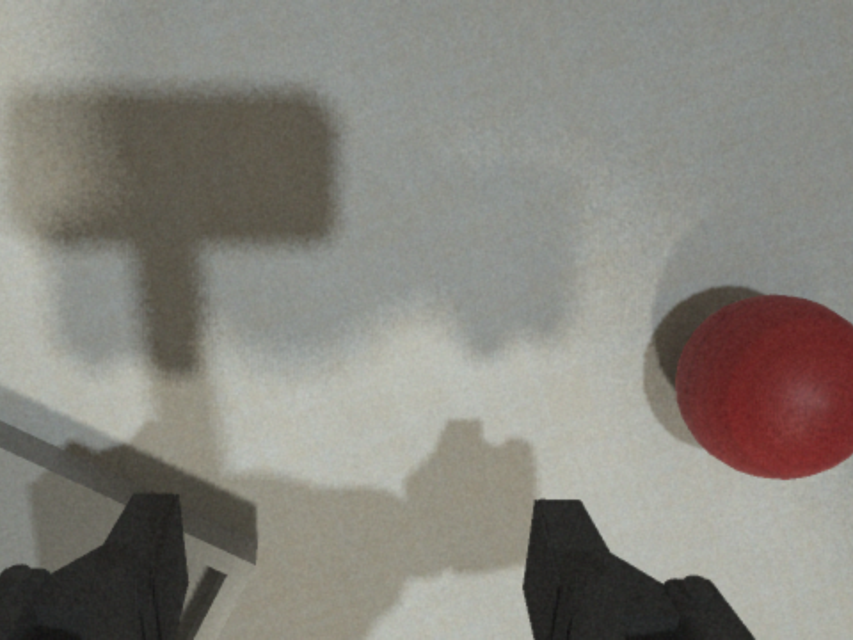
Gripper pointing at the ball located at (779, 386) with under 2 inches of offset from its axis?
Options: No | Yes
No
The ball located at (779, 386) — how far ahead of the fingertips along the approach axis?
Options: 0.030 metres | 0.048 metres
0.030 metres
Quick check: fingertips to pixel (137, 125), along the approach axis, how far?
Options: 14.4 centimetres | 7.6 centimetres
7.6 centimetres
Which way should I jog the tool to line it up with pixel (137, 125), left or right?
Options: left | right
left
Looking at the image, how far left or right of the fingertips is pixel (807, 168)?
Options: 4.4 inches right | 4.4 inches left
4.4 inches right
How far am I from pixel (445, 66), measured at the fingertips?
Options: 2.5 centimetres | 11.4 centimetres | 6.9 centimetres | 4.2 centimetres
11.4 centimetres
